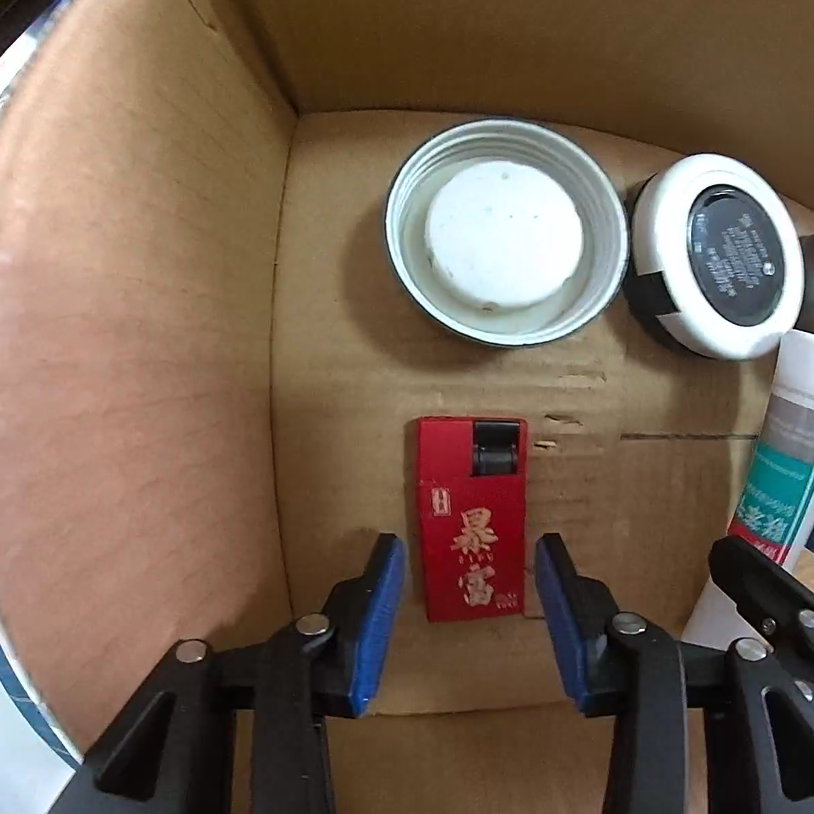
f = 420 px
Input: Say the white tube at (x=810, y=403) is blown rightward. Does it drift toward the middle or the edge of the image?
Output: The edge.
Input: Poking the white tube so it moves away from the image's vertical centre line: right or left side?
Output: Left.
